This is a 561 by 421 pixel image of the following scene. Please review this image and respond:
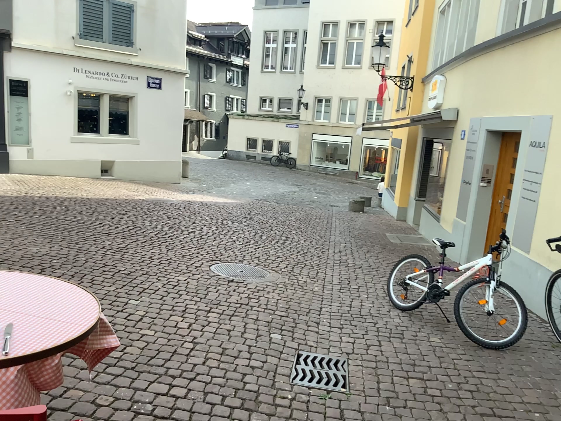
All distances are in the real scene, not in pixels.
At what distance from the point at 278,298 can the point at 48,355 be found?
11.2 feet

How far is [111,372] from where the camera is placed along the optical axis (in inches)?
109

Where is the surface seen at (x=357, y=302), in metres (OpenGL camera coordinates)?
(0.85, -0.96, -4.88)

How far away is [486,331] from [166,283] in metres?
3.01

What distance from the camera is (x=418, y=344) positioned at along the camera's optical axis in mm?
3869

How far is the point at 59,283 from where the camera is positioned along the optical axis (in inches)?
72.5

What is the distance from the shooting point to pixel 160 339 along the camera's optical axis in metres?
3.35

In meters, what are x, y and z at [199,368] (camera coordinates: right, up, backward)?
(-0.49, -1.01, -3.00)

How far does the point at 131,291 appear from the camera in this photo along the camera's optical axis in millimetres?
4262

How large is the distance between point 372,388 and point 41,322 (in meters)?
2.20

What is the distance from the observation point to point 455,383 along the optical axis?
3.17 m

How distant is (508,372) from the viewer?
3420mm

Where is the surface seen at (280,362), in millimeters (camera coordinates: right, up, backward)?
(32, -1068, -3303)

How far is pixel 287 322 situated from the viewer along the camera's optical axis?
410 centimetres

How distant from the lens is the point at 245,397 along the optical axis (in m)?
2.73
